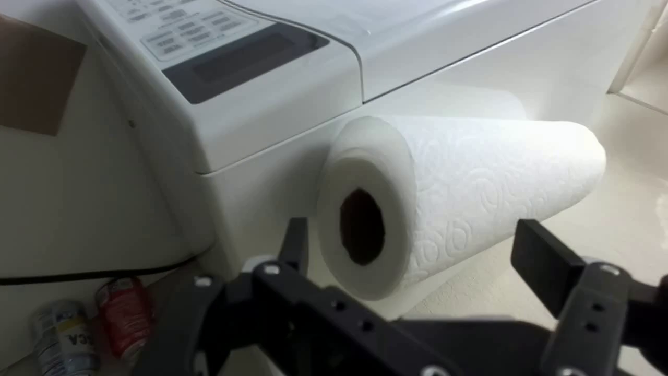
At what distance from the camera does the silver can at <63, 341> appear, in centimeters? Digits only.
48
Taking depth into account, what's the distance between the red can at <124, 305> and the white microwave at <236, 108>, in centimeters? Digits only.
47
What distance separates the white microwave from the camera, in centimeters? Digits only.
19
